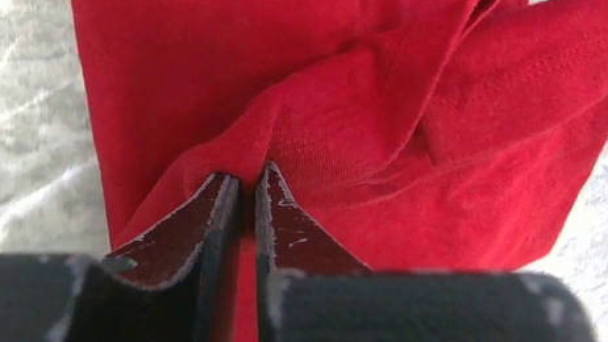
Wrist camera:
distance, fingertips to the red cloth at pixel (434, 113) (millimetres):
71
